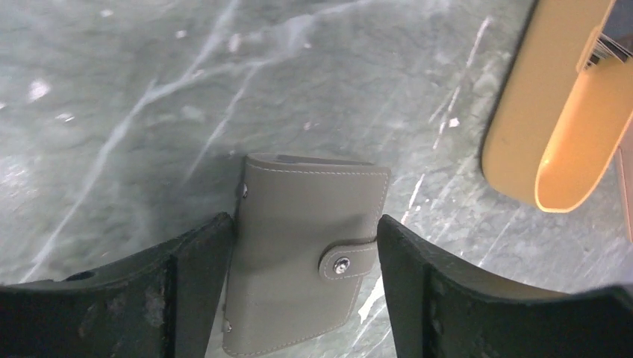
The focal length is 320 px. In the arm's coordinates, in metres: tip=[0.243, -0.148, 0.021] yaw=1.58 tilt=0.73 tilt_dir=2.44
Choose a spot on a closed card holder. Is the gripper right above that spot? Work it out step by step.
Closed card holder: pixel (313, 198)
Where the gripper would land: (302, 218)
Gap right in the picture ≈ 0.004 m
Gap up in the picture ≈ 0.011 m
Picture right, in the arm's axes = (cos(yaw), sin(yaw)) = (cos(1.58), sin(1.58)) = (-0.009, 1.000)
Picture up, in the arm's axes = (-sin(yaw), cos(yaw)) = (-1.000, -0.009)
Move = gap right * picture right + gap up * picture up = 0.004 * (-0.009, 1.000) + 0.011 * (-1.000, -0.009) = (-0.011, 0.004) m
New position = tip + move = (0.243, -0.148) + (-0.011, 0.004) = (0.232, -0.144) m
Distance to move = sqrt((-0.011)^2 + 0.004^2) = 0.012 m
Lined up (within 0.02 m)? 0.012 < 0.02, so yes
